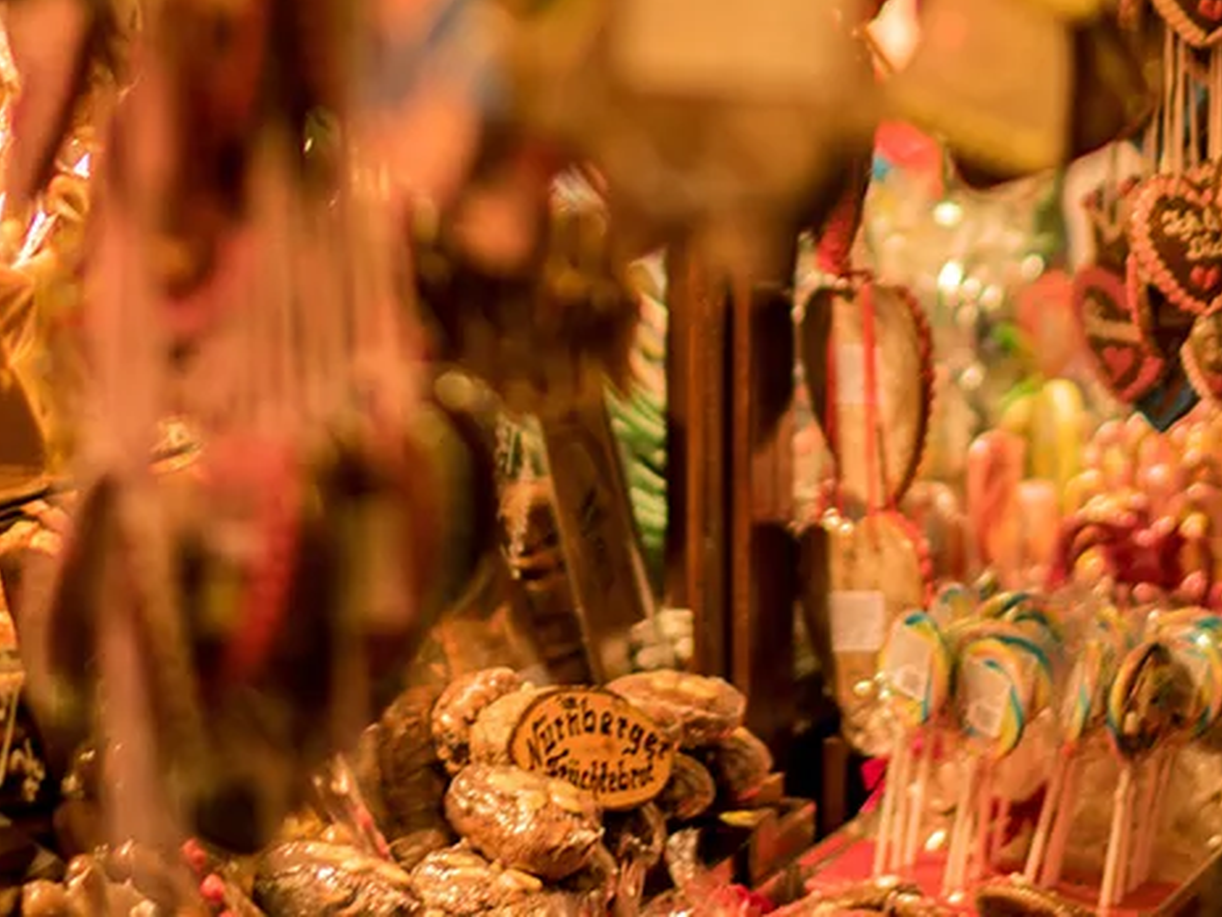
Q1. Tell me the distance from the camera to the paper label at (728, 17). (in centimetres)
A1. Roughly 132 centimetres.

